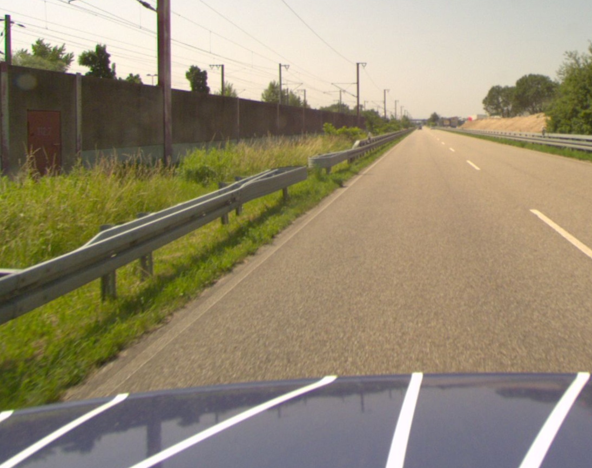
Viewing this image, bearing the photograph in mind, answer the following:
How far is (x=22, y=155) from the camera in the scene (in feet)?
46.1

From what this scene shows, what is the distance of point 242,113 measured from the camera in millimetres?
27795

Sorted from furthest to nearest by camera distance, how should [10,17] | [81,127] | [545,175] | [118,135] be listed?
[10,17]
[118,135]
[81,127]
[545,175]

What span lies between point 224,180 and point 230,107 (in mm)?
11054

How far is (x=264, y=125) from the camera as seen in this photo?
31468 mm

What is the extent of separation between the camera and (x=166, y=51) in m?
19.7

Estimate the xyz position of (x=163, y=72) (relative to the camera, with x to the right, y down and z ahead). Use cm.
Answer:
(-490, -625, 1984)

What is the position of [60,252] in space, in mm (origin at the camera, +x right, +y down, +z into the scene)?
(-2984, 138, 7750)

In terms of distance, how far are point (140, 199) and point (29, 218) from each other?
2.88 m

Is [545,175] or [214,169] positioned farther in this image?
[214,169]

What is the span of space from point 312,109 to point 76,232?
124 feet

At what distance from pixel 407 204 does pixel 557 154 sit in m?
12.4

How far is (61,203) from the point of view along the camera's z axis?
28.5 ft

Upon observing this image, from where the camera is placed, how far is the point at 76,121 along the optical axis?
1561 cm

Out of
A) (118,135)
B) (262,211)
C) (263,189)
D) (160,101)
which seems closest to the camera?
(263,189)

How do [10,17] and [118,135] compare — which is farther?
[10,17]

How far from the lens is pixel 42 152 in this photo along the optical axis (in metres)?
14.7

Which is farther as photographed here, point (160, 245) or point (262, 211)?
point (262, 211)

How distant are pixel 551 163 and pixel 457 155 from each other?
19.9 ft

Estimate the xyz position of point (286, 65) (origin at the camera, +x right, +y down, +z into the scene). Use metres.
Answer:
(-1.45, -26.70, 77.90)

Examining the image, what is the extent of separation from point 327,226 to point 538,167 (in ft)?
30.7

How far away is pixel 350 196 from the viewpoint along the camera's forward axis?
11806 mm

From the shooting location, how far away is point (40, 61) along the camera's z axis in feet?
289
